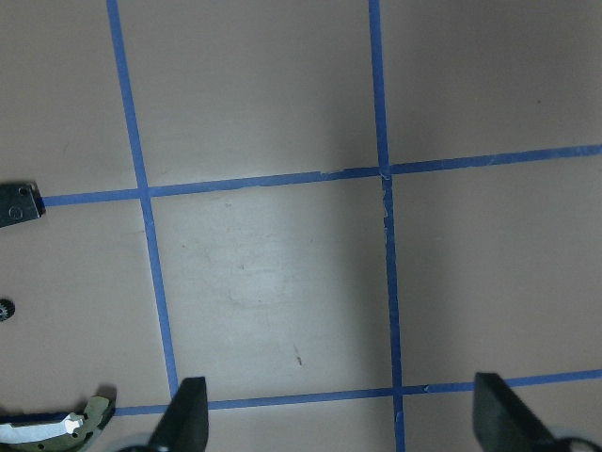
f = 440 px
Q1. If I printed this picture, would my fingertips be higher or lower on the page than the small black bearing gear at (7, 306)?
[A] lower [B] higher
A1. A

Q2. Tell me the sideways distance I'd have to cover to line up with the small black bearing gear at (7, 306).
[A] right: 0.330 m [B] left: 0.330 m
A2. B

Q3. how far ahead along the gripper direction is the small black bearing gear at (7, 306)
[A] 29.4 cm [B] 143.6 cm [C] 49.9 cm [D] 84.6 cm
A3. A

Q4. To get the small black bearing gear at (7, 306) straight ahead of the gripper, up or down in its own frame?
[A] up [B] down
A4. B

